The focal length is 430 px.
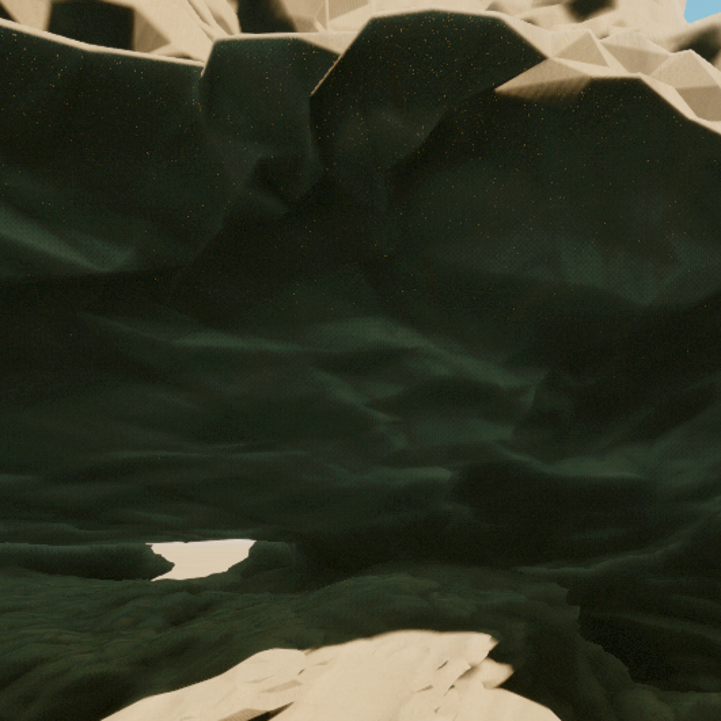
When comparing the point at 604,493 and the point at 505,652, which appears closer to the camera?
the point at 505,652

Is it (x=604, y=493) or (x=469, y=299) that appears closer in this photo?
(x=469, y=299)

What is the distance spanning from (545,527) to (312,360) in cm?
686

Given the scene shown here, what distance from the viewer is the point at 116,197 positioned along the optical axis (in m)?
4.25

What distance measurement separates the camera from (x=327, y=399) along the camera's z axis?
6.70 metres

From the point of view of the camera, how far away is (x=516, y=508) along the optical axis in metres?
9.21

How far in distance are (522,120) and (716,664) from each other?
13289 mm

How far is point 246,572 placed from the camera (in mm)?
13688

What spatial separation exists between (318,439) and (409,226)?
4.35 m

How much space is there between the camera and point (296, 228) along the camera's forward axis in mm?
4282

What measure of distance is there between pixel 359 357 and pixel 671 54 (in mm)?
4717

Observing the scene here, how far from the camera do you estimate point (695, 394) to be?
6.02m

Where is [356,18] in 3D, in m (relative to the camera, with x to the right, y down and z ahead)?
(-0.08, -11.15, 14.81)

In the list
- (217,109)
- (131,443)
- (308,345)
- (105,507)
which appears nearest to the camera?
(217,109)

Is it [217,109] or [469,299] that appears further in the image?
[469,299]

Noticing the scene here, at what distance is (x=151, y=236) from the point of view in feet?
15.2

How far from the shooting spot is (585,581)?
12898mm

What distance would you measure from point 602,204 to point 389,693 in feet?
18.7

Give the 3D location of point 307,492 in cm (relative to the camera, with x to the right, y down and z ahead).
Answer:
(-114, 292, 952)

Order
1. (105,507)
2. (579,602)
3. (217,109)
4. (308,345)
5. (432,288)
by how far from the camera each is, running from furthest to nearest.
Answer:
(579,602) > (105,507) > (308,345) > (432,288) > (217,109)

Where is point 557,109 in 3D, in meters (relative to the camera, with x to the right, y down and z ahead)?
(1.76, -2.22, 3.86)

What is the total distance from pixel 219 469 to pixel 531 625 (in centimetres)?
590

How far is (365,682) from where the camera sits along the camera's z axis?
4.62 m
